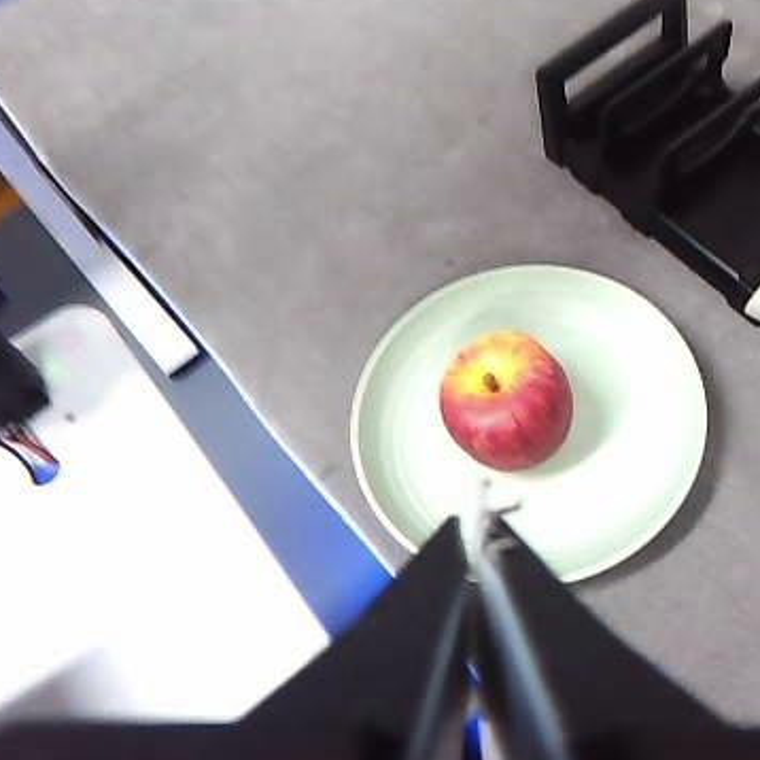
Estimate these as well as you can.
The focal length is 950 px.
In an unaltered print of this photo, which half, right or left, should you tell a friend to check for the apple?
right
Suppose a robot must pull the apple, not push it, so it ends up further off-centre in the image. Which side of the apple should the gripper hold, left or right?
right
